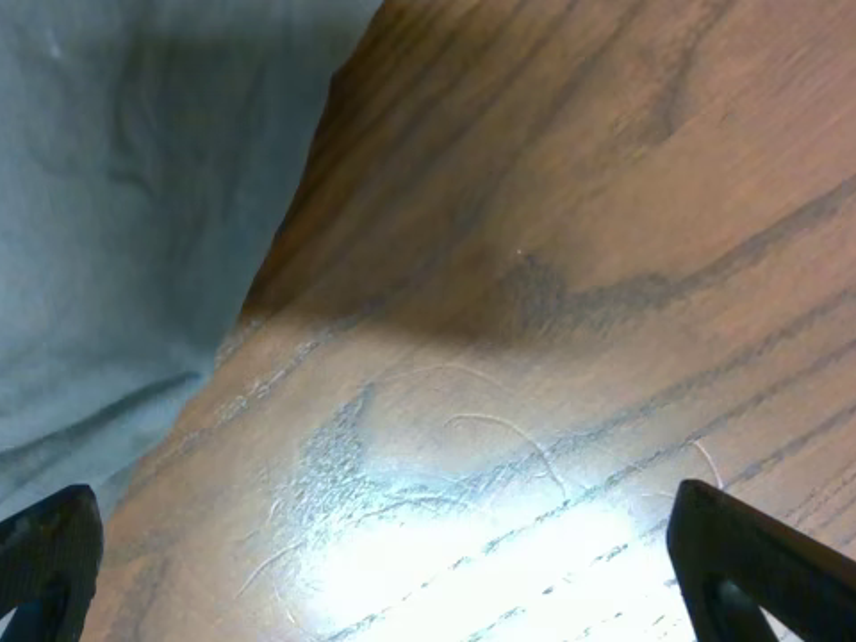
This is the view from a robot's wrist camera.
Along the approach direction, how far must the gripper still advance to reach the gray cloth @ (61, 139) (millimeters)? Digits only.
88
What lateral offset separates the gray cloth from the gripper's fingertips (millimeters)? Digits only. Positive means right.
-86
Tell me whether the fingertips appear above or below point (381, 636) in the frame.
above
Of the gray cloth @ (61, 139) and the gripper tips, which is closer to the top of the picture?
the gray cloth @ (61, 139)
